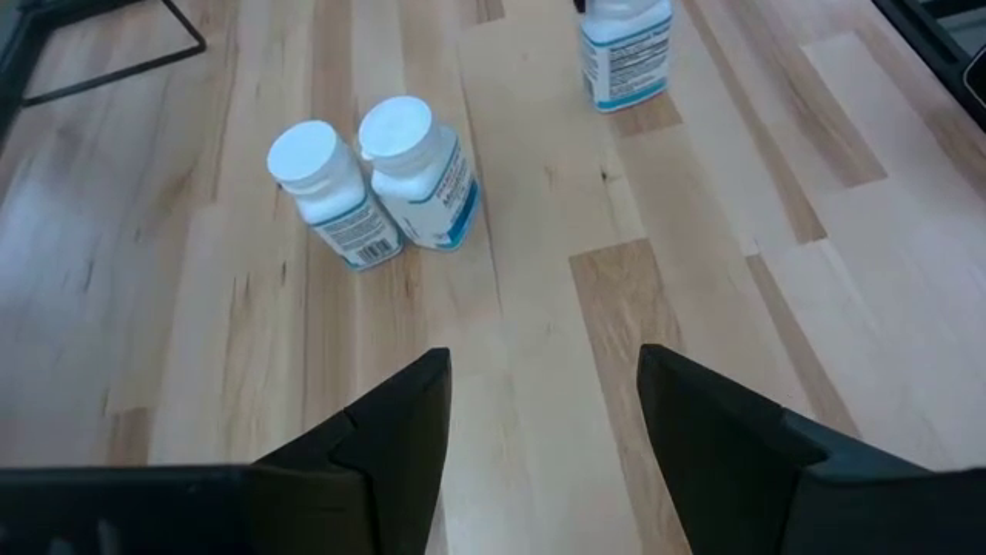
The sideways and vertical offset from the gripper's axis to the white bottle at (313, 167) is 10.1 centimeters to the left and 2.5 centimeters up.
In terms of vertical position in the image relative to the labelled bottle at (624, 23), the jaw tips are further down.
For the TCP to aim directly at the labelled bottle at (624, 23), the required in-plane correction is 5.9 centimeters to the right and 9.6 centimeters up.
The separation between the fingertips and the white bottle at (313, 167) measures 18.5 centimeters.
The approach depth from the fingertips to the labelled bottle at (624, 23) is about 20.7 centimeters.
